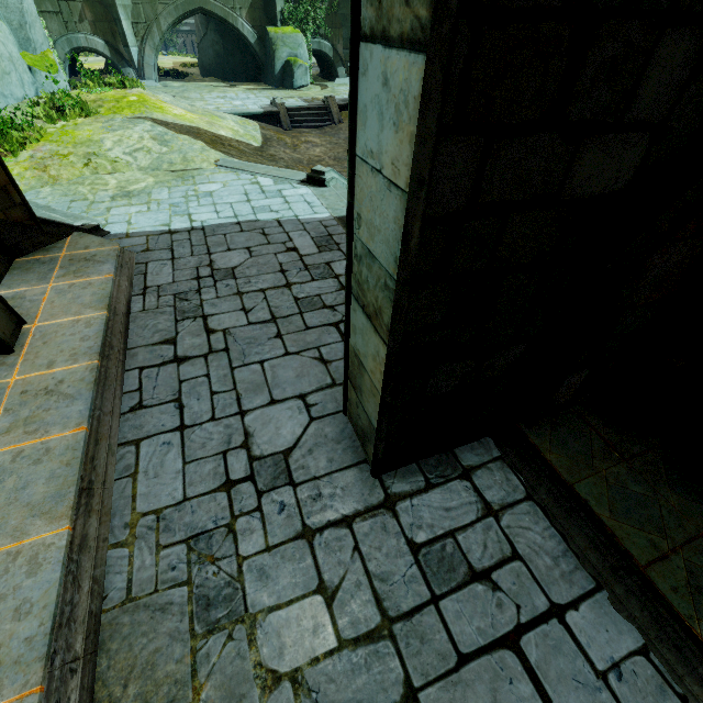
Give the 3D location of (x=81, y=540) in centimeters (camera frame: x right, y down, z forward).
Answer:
(-247, 173, 322)

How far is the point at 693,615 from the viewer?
2.82 meters

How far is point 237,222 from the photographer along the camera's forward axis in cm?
852

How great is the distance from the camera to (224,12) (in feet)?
72.8

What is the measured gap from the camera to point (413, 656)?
2.81 metres

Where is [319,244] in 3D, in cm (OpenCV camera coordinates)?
(-72, -239, 784)

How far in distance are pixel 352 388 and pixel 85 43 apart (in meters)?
29.9

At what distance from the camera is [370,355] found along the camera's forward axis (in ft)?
10.2

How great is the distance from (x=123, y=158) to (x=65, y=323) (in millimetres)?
8734

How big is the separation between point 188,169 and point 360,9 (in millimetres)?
11361

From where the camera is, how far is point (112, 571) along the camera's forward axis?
3.18m

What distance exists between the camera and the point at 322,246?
7.74 metres

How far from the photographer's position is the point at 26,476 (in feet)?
11.5

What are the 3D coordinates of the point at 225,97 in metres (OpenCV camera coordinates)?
(-7.49, -15.14, 20.92)

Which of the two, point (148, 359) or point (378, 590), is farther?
point (148, 359)

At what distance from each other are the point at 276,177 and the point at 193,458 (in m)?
9.56

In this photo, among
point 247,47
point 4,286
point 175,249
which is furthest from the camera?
point 247,47

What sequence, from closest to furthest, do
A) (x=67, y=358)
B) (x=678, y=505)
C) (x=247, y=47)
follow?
(x=678, y=505) → (x=67, y=358) → (x=247, y=47)

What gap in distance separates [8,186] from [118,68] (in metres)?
23.7

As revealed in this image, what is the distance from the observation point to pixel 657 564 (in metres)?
3.08

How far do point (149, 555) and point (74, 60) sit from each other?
3390cm

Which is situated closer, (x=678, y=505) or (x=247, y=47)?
(x=678, y=505)
